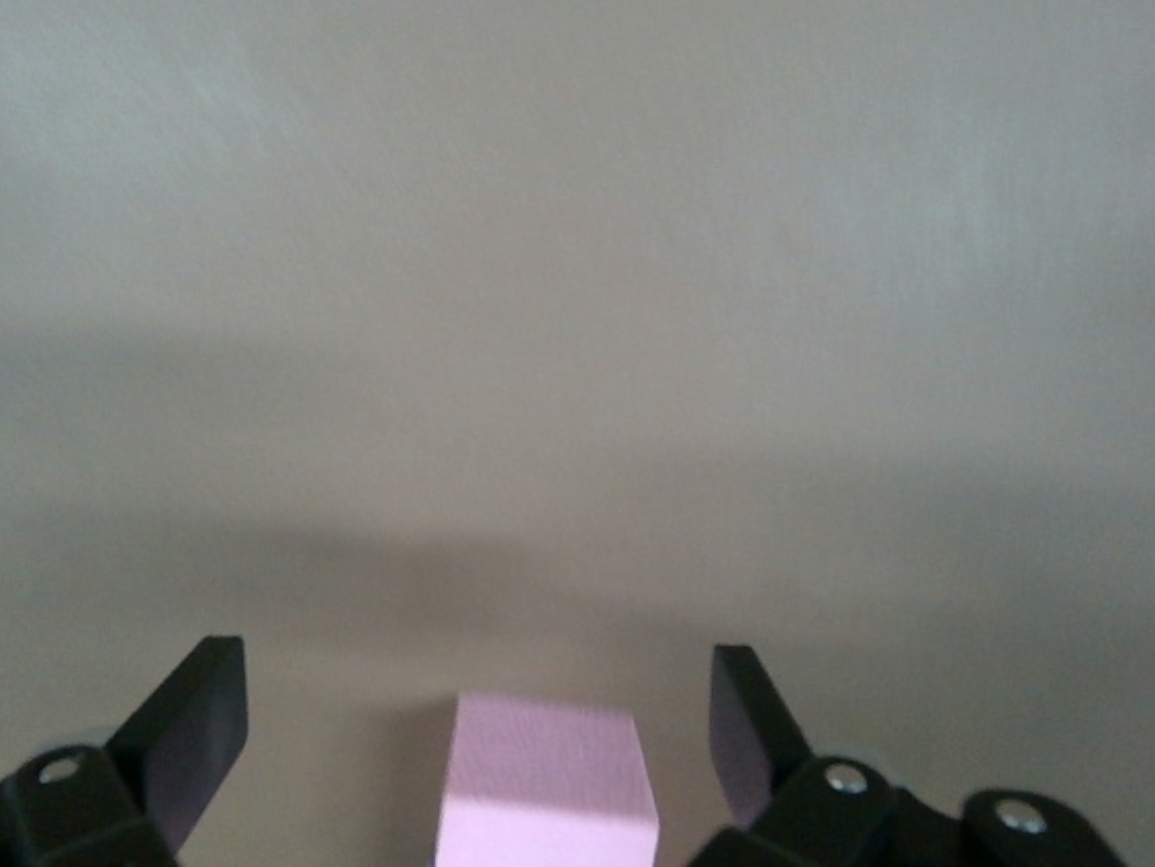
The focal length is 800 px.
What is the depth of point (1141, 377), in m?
0.254
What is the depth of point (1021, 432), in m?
0.257
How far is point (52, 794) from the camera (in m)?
0.099
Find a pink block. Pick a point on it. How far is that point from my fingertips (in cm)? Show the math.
Where the fingertips would meet: pixel (480, 684), depth ≈ 16.4 cm
Pink block: pixel (546, 786), depth ≈ 22.2 cm
Forward = object depth − fingertip depth = 22.2 − 16.4 = 5.8 cm
Right of the fingertips ≈ 1.5 cm
Down from the fingertips ≈ 5.1 cm
Total distance = √(forward² + right² + down²) = √(5.8² + 1.5² + 5.1²) = 7.9 cm
